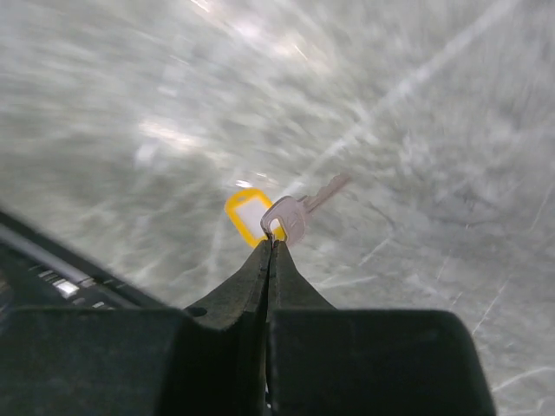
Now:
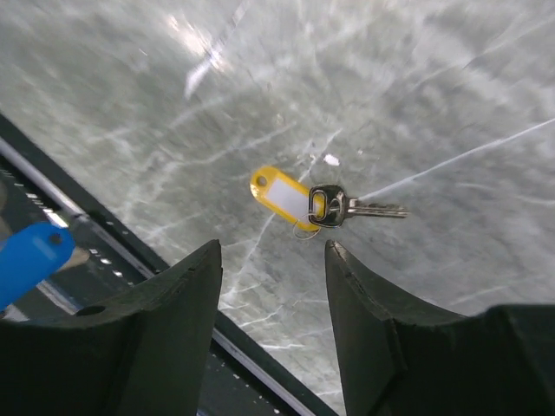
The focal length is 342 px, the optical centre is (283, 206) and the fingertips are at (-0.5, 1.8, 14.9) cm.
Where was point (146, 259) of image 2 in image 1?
[141, 302]
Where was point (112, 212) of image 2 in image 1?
[107, 269]
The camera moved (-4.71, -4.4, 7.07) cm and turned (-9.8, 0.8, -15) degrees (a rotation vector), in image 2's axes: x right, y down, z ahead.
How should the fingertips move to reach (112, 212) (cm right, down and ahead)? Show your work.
Same point in image 1: (107, 269)
Lens distortion: small
With the camera's turn undone = (107, 269) rotated by (9.8, -0.8, 15) degrees = (99, 163)
Shift in y = 163 - 212 = -49 px
Pixels from centre = 163 - 206 = -43 px
Depth = (focal length · move down - pixels from centre · move ahead) / shift = (342 · (-4.4) - (-43) · 7.07) / (-49) = (-1504.8 - (-304.01)) / (-49) = -1200.79 / (-49) = 24.5 cm
Right of the camera ≈ -12.4 cm
Down from the camera ≈ 0.5 cm
From the fingertips = (right, down, depth) - fingertips = (-12.4, 0.5, 24.5) - (-0.5, 1.8, 14.9) = (-11.9, -1.3, 9.6) cm
Between the fingers? no
